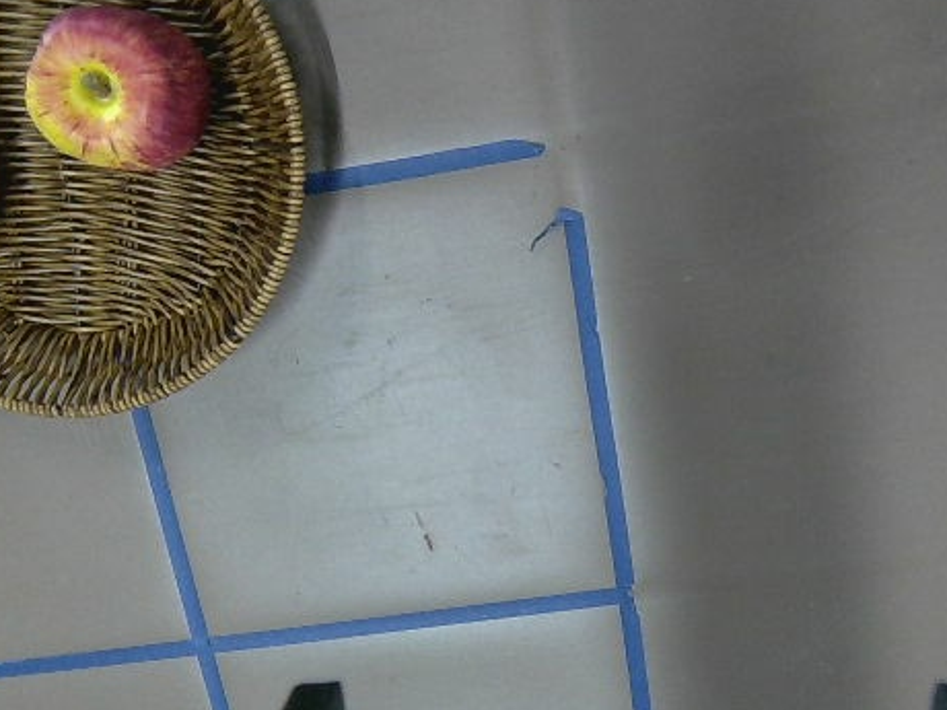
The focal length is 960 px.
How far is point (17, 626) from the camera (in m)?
0.547
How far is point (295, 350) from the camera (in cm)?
49.4
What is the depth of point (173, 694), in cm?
55.5
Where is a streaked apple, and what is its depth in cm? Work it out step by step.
Position in the image: (118, 77)
Opposite edges: (108, 168), (128, 8)
Apparent span = sqrt((128 - 108)**2 + (168 - 8)**2) = 161 px
Real span ~ 6.6 cm
Depth = focal length * real span / apparent span = 960 * 6.6 / 161 = 39.4 cm
